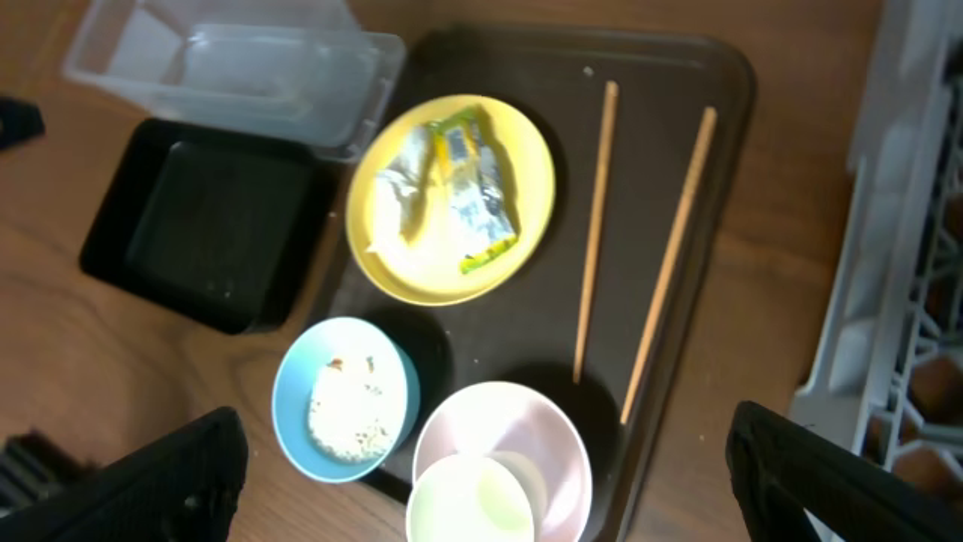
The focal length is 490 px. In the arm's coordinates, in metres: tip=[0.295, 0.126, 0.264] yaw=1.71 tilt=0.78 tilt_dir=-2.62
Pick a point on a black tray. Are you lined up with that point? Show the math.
Black tray: at (500, 337)
Spot straight below the gripper: (612, 423)
Offset right in the picture ≈ -0.080 m
Offset up in the picture ≈ 0.062 m
Picture right, in the arm's axes = (cos(yaw), sin(yaw)) = (cos(1.71), sin(1.71)) = (-0.139, 0.990)
Picture up, in the arm's axes = (-sin(yaw), cos(yaw)) = (-0.990, -0.139)
Move = offset right · picture right + offset up · picture up = -0.080 · (-0.139, 0.990) + 0.062 · (-0.990, -0.139) = (-0.050, -0.088) m
New position = tip + move = (0.295, 0.126) + (-0.050, -0.088) = (0.245, 0.038) m
Length of the move = √((-0.050)² + (-0.088)²) = 0.101 m
Lined up (within 0.02 m)? 0.101 ≥ 0.02, so no
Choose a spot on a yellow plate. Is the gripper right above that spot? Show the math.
Yellow plate: at (413, 271)
Spot straight below the gripper: (612, 423)
Offset right in the picture ≈ -0.157 m
Offset up in the picture ≈ 0.122 m
Picture right, in the arm's axes = (cos(yaw), sin(yaw)) = (cos(1.71), sin(1.71)) = (-0.139, 0.990)
Picture up, in the arm's axes = (-sin(yaw), cos(yaw)) = (-0.990, -0.139)
Move = offset right · picture right + offset up · picture up = -0.157 · (-0.139, 0.990) + 0.122 · (-0.990, -0.139) = (-0.099, -0.172) m
New position = tip + move = (0.295, 0.126) + (-0.099, -0.172) = (0.196, -0.046) m
Length of the move = √((-0.099)² + (-0.172)²) = 0.198 m
Lined up (within 0.02 m)? 0.198 ≥ 0.02, so no
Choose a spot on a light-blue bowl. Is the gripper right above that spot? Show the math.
Light-blue bowl: at (339, 336)
Spot straight below the gripper: (612, 423)
Offset right in the picture ≈ -0.212 m
Offset up in the picture ≈ 0.066 m
Picture right, in the arm's axes = (cos(yaw), sin(yaw)) = (cos(1.71), sin(1.71)) = (-0.139, 0.990)
Picture up, in the arm's axes = (-sin(yaw), cos(yaw)) = (-0.990, -0.139)
Move = offset right · picture right + offset up · picture up = -0.212 · (-0.139, 0.990) + 0.066 · (-0.990, -0.139) = (-0.036, -0.219) m
New position = tip + move = (0.295, 0.126) + (-0.036, -0.219) = (0.259, -0.093) m
Length of the move = √((-0.036)² + (-0.219)²) = 0.222 m
Lined up (within 0.02 m)? 0.222 ≥ 0.02, so no
